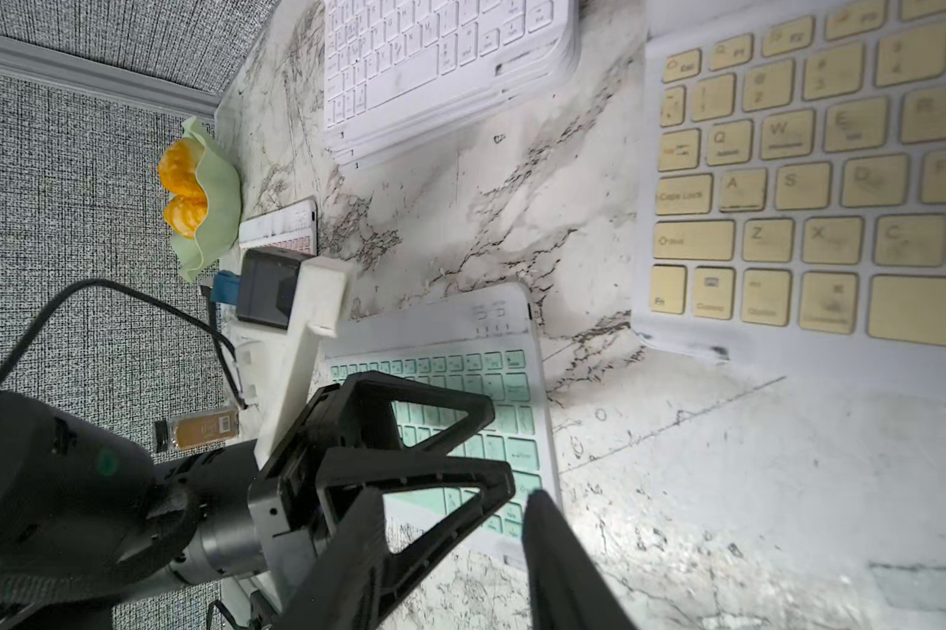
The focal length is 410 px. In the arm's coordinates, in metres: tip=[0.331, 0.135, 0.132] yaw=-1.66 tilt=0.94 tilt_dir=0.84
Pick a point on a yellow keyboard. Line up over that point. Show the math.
Yellow keyboard: pixel (849, 180)
Going straight down, the gripper lands at: (663, 420)
Offset right in the picture ≈ 0.061 m
Offset up in the picture ≈ 0.085 m
Picture right, in the arm's axes = (cos(yaw), sin(yaw)) = (cos(-1.66), sin(-1.66)) = (-0.089, -0.996)
Picture up, in the arm's axes = (-sin(yaw), cos(yaw)) = (0.996, -0.089)
Move = offset right * picture right + offset up * picture up = 0.061 * (-0.089, -0.996) + 0.085 * (0.996, -0.089) = (0.079, -0.068) m
New position = tip + move = (0.331, 0.135) + (0.079, -0.068) = (0.410, 0.067) m
Distance to move = sqrt(0.079^2 + (-0.068)^2) = 0.104 m
Lined up before moving (within 0.02 m)? 0.104 >= 0.02, so no
